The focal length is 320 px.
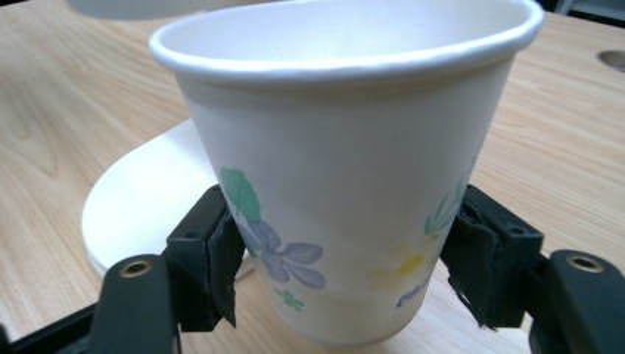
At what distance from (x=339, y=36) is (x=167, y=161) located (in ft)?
0.417

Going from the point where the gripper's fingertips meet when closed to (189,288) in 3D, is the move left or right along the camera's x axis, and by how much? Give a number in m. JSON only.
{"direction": "left", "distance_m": 0.035}

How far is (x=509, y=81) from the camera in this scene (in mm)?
260

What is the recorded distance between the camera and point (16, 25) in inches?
12.58

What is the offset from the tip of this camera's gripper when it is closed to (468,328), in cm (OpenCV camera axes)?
(5.4, 5.5, 1.6)

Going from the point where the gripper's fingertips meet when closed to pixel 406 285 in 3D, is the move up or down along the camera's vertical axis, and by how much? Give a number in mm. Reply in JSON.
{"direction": "down", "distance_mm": 18}

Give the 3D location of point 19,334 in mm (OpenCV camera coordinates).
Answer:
(-114, 62, 125)

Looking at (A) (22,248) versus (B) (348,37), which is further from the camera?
(A) (22,248)

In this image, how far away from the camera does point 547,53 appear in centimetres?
29.5

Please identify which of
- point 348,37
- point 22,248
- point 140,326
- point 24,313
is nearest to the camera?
point 140,326

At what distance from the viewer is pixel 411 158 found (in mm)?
47

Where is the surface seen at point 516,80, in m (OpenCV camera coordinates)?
(0.168, -0.079, 0.262)

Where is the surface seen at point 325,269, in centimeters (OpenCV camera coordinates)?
(0.3, 1.8, 6.3)

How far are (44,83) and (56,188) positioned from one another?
0.419 ft

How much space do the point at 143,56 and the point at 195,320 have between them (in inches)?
11.00

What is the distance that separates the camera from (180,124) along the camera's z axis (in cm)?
19.8

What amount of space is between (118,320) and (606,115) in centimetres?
30.9

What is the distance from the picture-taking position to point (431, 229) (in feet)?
0.205

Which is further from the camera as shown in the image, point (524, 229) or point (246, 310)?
point (246, 310)

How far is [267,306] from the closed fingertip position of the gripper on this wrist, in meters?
0.059

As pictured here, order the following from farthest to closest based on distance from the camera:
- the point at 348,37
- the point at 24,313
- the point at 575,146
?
the point at 575,146, the point at 24,313, the point at 348,37

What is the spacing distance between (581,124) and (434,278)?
17.5 cm

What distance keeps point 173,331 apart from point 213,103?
36mm

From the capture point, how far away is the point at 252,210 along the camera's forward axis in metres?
0.059

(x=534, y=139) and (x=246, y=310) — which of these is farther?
(x=534, y=139)

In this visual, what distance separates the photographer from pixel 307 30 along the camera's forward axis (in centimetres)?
8.8

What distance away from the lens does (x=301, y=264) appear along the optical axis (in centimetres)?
6.4
